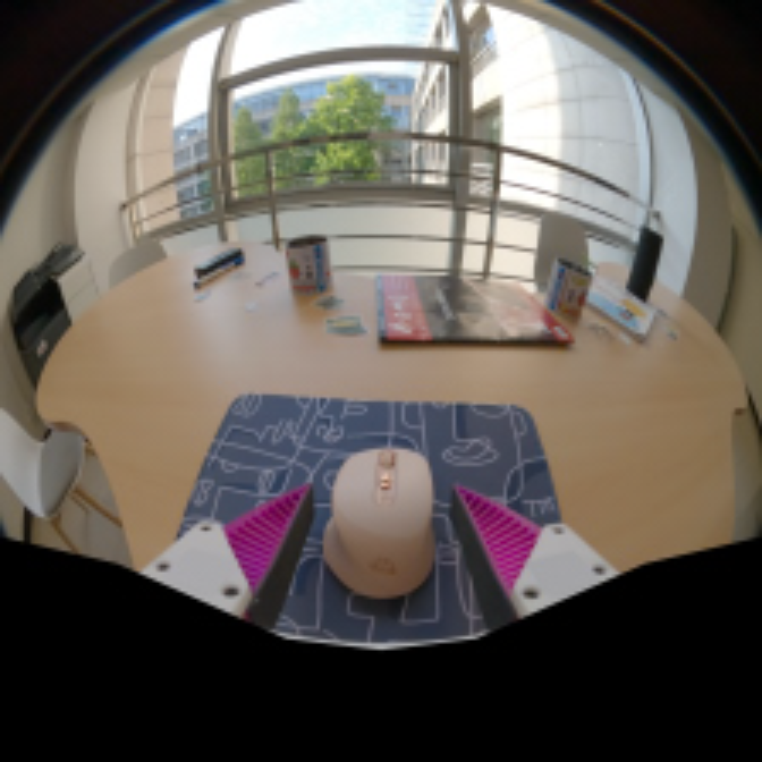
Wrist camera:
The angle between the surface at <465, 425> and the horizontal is 1 deg.
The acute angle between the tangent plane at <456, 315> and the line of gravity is 89 deg.
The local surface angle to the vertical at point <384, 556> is 42 deg.
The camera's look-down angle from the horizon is 43 deg.
